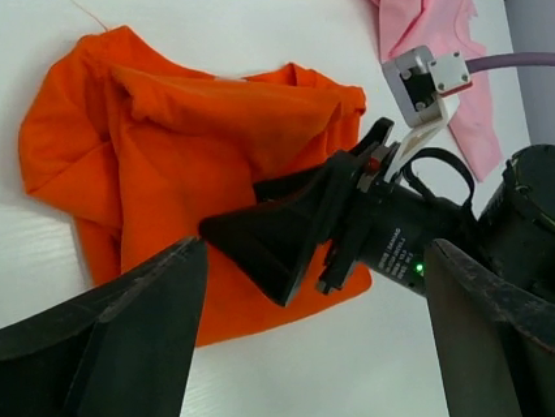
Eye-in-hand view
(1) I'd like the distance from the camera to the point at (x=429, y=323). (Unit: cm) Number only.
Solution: 53.6
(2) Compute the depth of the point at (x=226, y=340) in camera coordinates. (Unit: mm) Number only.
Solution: 384
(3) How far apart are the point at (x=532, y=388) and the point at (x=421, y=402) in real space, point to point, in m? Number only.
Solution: 0.497
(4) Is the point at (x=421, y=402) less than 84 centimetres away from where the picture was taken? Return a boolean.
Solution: True
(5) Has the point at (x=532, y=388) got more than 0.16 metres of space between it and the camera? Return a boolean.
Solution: False
